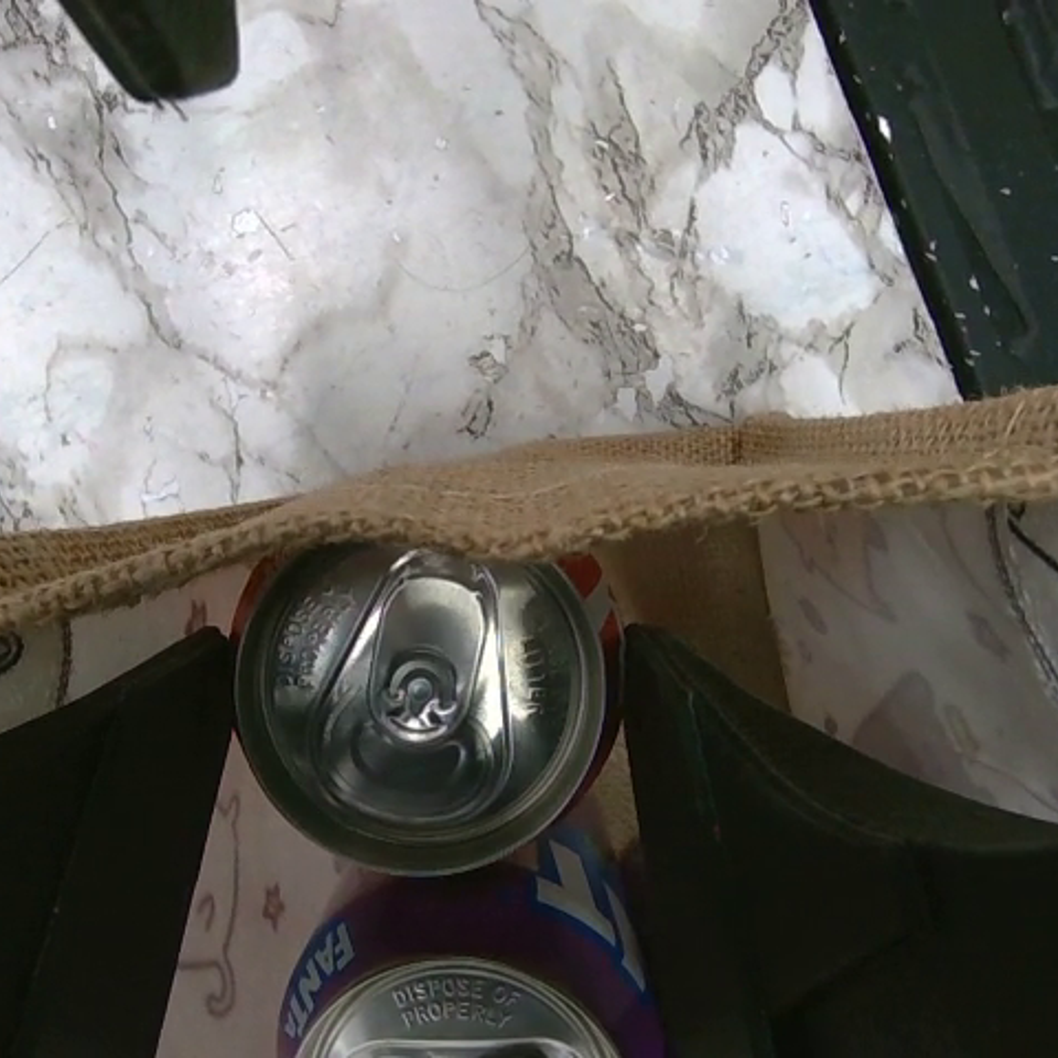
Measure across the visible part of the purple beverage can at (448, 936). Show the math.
Physical size ≈ 5.4 cm
Edges: (314, 936), (633, 936)
Size in the image = 633 − 314 = 319 px
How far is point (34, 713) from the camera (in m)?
0.101
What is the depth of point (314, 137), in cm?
23.9
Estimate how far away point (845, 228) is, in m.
0.230
